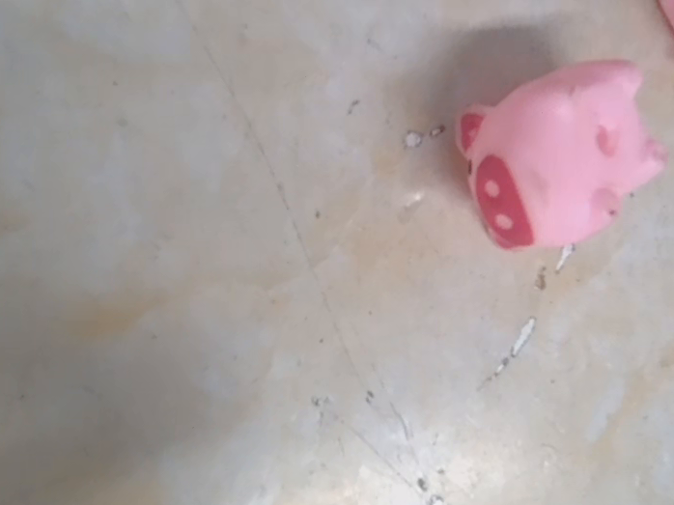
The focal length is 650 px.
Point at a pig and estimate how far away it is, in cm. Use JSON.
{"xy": [561, 153], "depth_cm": 11.9}
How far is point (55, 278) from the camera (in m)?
0.12
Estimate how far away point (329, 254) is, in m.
0.13
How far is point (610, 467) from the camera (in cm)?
16.6
